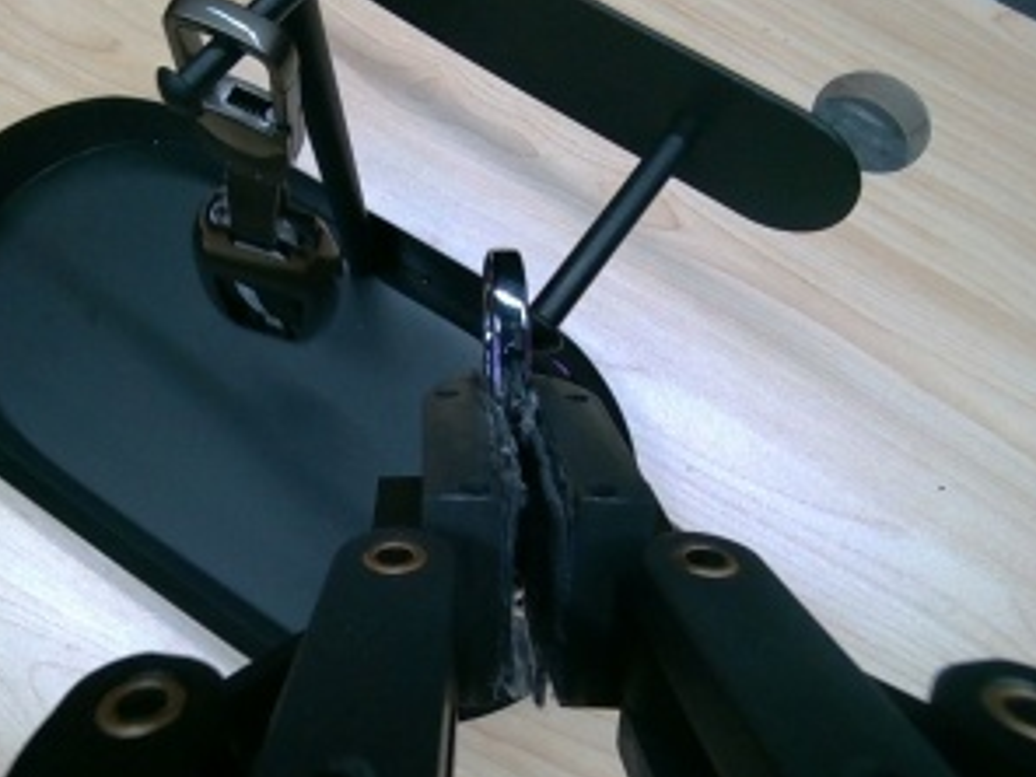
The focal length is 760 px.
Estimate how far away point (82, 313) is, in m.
0.307
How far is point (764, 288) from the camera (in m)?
0.307
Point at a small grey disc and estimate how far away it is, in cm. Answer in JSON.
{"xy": [873, 117], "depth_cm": 32.4}
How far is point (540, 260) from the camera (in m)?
0.311
